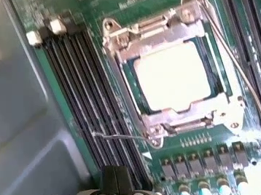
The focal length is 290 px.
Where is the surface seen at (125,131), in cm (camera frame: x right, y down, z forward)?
(-0.5, 2.6, 22.3)

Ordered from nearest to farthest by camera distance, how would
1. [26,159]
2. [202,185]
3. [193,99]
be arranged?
[26,159], [193,99], [202,185]

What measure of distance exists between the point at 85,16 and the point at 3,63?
65 mm

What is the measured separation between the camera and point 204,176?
0.738 feet

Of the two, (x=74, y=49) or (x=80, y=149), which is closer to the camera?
(x=74, y=49)

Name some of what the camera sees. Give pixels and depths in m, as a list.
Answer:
- cpu [173, 76]: 0.194 m

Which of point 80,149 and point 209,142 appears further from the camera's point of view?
point 80,149

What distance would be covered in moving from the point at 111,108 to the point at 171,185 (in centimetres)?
7.8

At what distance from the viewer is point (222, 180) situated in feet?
0.730

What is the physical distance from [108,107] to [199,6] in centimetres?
9.5

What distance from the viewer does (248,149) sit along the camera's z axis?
21.2cm

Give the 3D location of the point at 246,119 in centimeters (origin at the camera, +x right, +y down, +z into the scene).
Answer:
(7.7, 1.5, 20.4)

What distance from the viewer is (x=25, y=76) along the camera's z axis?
0.198 meters

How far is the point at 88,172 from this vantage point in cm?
24.5

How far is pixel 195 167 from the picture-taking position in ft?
0.721

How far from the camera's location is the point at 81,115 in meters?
0.223

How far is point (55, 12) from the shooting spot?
20.0cm

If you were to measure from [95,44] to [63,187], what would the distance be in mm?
109
